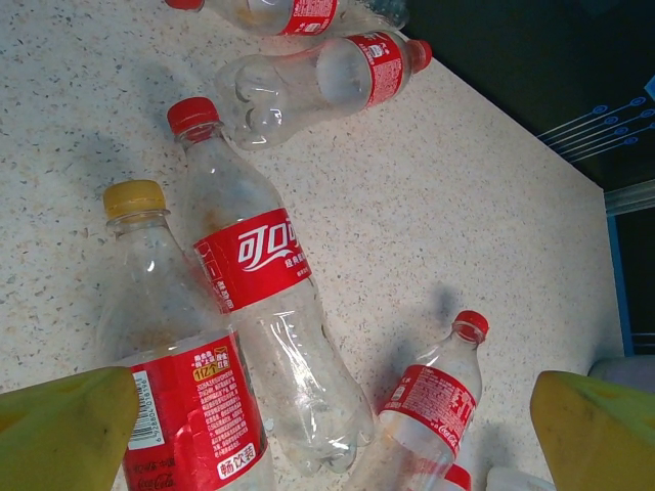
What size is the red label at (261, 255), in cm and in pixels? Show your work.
Actual size ≈ 5.6 cm
Endpoints: (209, 278), (297, 240)
Size in the image = √((297 − 209)² + (278 − 240)²) = 96 px
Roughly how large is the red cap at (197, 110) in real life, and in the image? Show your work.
Actual size ≈ 2.9 cm
Endpoints: (169, 121), (214, 105)
Size in the image = √((214 − 169)² + (121 − 105)²) = 48 px
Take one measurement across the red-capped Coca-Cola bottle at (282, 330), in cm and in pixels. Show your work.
Actual size ≈ 24.7 cm
Endpoints: (183, 100), (343, 471)
Size in the image = √((343 − 183)² + (471 − 100)²) = 404 px
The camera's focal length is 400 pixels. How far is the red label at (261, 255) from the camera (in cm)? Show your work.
Depth = focal length × actual size / size in the image = 400 × 5.6 / 96 = 23.3 cm
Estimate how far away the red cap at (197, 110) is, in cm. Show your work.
Depth = focal length × actual size / size in the image = 400 × 2.9 / 48 = 24.2 cm
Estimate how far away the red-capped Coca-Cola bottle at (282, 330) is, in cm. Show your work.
Depth = focal length × actual size / size in the image = 400 × 24.7 / 404 = 24.5 cm
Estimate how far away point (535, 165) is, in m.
0.596
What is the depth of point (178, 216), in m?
0.263
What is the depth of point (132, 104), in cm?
25.9
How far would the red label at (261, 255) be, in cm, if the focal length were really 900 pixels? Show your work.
Depth = focal length × actual size / size in the image = 900 × 5.6 / 96 = 52.5 cm
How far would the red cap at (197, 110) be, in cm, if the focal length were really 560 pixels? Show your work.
Depth = focal length × actual size / size in the image = 560 × 2.9 / 48 = 33.8 cm
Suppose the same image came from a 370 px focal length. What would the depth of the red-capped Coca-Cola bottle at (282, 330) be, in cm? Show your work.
Depth = focal length × actual size / size in the image = 370 × 24.7 / 404 = 22.6 cm
